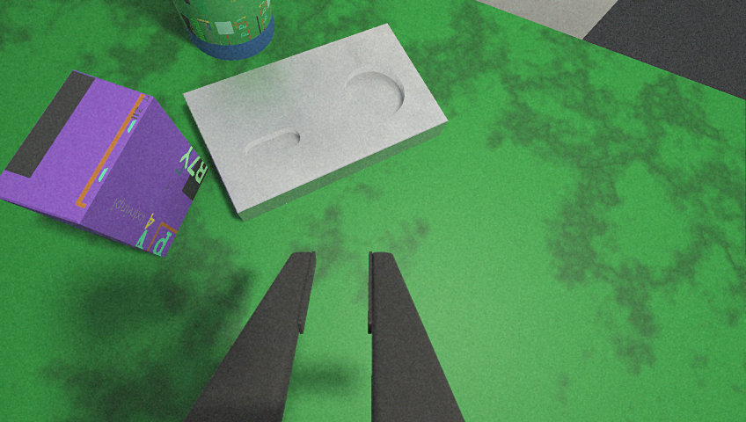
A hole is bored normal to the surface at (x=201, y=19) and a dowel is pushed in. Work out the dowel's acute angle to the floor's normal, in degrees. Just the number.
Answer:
90
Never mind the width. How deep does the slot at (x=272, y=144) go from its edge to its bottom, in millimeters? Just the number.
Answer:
6
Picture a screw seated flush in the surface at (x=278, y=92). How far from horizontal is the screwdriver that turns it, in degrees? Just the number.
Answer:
90
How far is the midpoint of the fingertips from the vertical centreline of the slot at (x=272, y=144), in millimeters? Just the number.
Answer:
91
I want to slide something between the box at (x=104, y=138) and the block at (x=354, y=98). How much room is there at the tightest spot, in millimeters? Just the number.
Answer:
6
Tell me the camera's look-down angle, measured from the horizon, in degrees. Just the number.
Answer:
72
